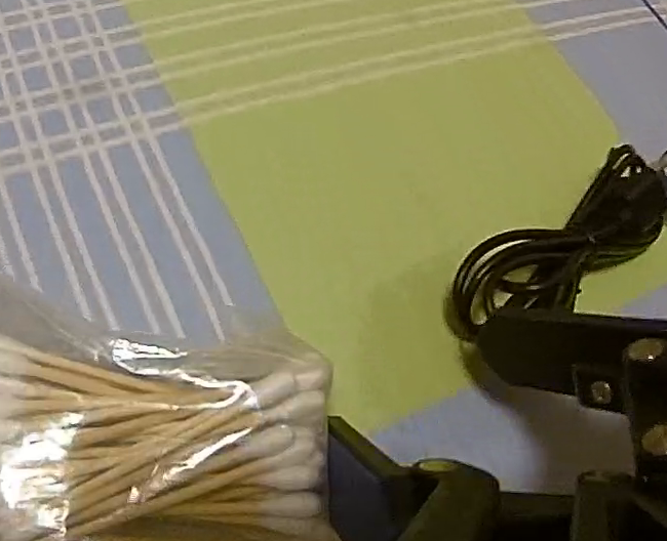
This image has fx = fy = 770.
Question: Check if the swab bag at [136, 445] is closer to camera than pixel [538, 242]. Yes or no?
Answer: yes

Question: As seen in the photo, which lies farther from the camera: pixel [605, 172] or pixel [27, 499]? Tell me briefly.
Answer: Pixel [605, 172], by depth.

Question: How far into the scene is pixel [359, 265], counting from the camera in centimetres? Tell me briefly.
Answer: It's about 20.7 cm away.

